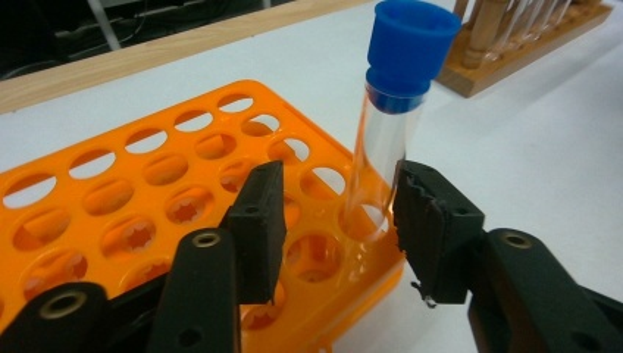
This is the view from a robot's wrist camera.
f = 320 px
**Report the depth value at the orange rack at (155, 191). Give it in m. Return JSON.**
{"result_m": 0.120}

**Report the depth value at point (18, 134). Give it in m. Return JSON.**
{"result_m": 0.213}

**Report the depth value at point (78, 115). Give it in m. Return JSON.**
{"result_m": 0.227}

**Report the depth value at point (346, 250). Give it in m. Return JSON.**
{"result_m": 0.104}

